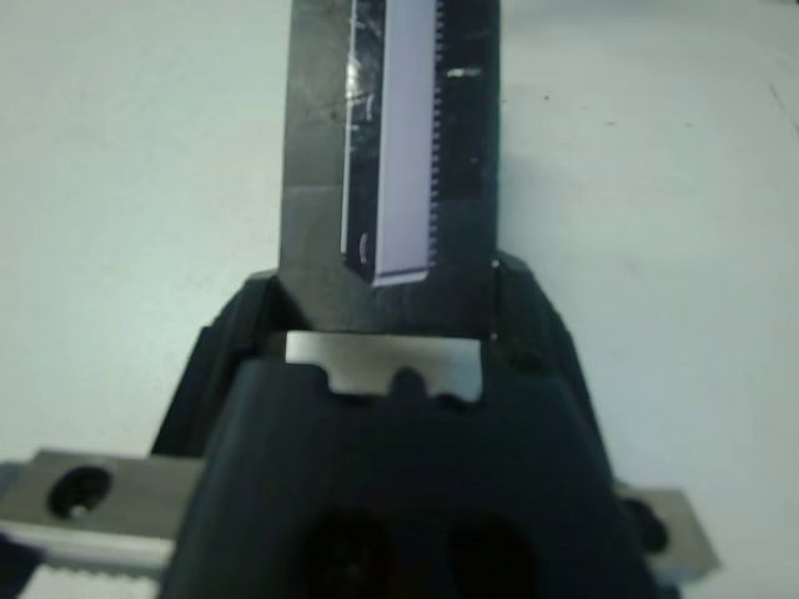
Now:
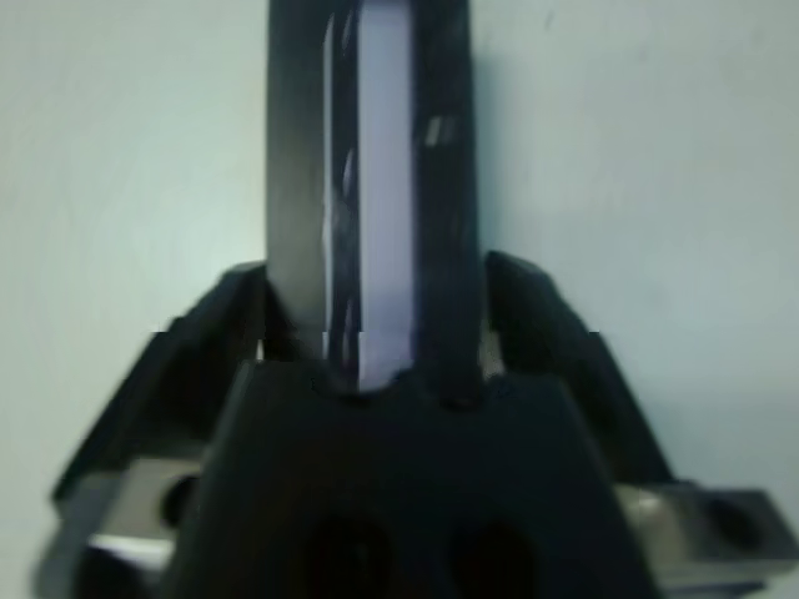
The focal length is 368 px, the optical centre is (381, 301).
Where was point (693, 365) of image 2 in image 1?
[675, 296]
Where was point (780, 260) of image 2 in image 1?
[732, 237]
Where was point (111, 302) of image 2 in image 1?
[197, 191]
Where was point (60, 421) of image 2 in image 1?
[109, 274]
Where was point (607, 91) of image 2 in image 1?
[605, 124]
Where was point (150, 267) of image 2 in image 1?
[240, 172]
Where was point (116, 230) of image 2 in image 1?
[218, 144]
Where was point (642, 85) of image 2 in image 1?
[628, 124]
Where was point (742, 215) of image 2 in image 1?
[701, 206]
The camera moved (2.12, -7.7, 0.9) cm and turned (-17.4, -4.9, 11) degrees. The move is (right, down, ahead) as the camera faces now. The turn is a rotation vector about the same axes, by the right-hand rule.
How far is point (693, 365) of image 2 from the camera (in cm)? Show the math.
Same point in image 1: (675, 296)
Lens distortion: small
Without the rotation = (675, 296) rotated by (17.4, 4.9, -11) degrees = (739, 105)
Parallax in y = 105 − 365 = -260 px
Pixels from centre = 105 − 301 = -196 px
Depth = (focal length × move down − pixels from centre × move ahead) / parallax = (368 × (-7.7) − (-196) × 0.9) / (-260) = (-2833.6 − (-176.4)) / (-260) = -2657.2 / (-260) = 10.2 cm
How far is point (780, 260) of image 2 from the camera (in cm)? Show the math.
Same point in image 1: (732, 237)
Lens distortion: too large to triangulate
Depth ≈ 10.0 cm
